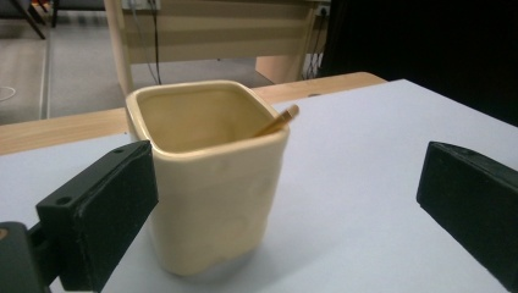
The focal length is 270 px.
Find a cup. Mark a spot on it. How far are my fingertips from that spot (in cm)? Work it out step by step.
Where the fingertips would meet: pixel (283, 161), depth: about 11.2 cm
Cup: pixel (198, 119), depth: about 20.5 cm
Forward = object depth - fingertip depth = 20.5 - 11.2 = 9.3 cm
Right of the fingertips: about -5.7 cm
Down from the fingertips: about -2.7 cm
Total distance = sqrt(forward^2 + right^2 + down^2) = sqrt(9.3^2 + (-5.7)^2 + (-2.7)^2) = 11.2 cm
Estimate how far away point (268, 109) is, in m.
0.17
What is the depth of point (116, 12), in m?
1.26
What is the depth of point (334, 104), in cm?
45.1
